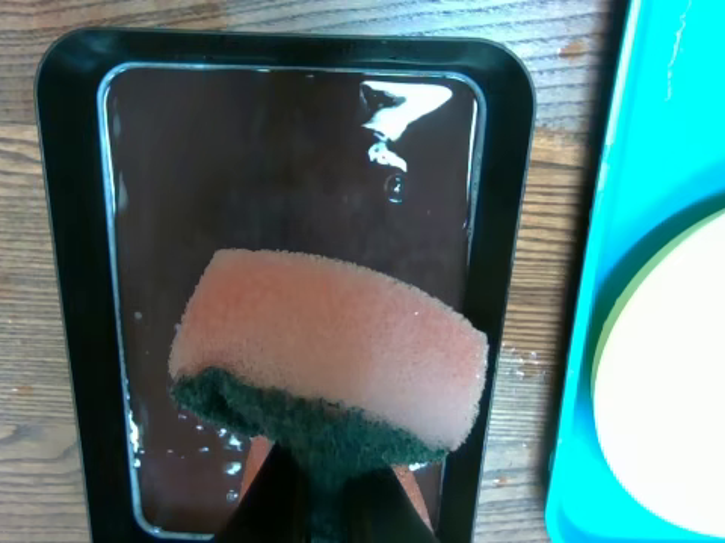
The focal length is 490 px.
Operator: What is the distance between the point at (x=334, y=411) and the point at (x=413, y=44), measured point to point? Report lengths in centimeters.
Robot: 16.0 cm
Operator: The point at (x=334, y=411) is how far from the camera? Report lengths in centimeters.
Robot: 7.3 cm
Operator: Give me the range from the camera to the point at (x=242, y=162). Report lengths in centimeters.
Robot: 22.2 cm
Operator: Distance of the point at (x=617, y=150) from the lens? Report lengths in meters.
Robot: 0.226 m
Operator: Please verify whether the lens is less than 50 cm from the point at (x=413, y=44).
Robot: yes
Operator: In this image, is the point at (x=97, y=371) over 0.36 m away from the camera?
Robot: no
